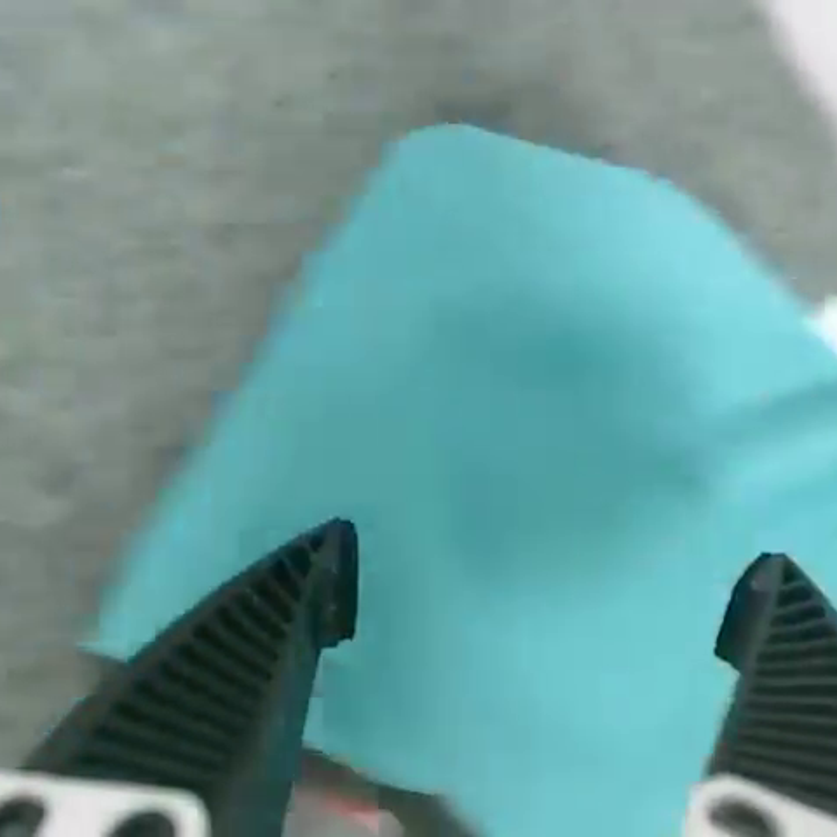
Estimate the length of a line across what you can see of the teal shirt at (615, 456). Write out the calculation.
Physical size ≈ 23.5 cm
Opposite edges: (450, 803), (725, 227)
Size in the image = √((725 - 450)² + (803 - 227)²) = 638 px
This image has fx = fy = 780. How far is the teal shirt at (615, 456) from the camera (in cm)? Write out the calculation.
Depth = focal length · physical size / size in the image = 780 · 23.5 / 638 = 28.7 cm
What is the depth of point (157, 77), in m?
0.279
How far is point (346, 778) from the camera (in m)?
0.264
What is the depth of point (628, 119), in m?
0.323
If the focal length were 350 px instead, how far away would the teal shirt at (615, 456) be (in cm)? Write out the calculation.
Depth = focal length · physical size / size in the image = 350 · 23.5 / 638 = 12.9 cm
